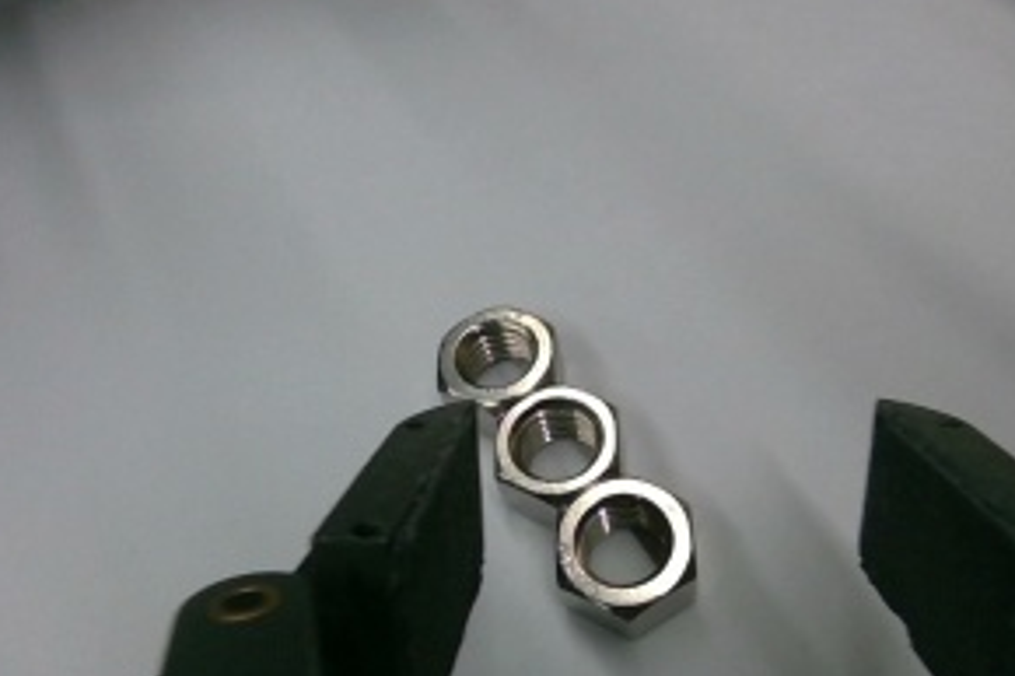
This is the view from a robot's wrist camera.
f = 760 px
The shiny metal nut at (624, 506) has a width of 2.1 cm.
